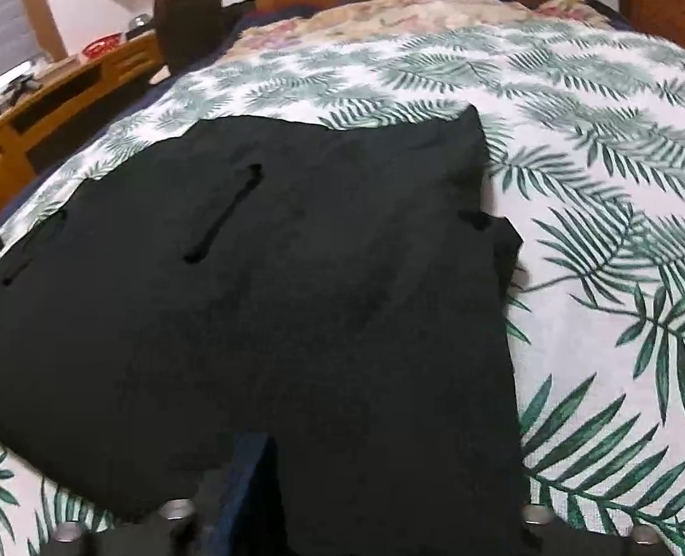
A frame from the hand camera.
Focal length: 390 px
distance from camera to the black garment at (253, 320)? Roughly 158 millimetres.
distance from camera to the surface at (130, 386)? Roughly 145 millimetres.
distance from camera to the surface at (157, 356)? Roughly 153 millimetres.
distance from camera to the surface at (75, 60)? Roughly 1412 millimetres.
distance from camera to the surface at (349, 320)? Roughly 148 millimetres.
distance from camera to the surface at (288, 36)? Roughly 1226 millimetres.
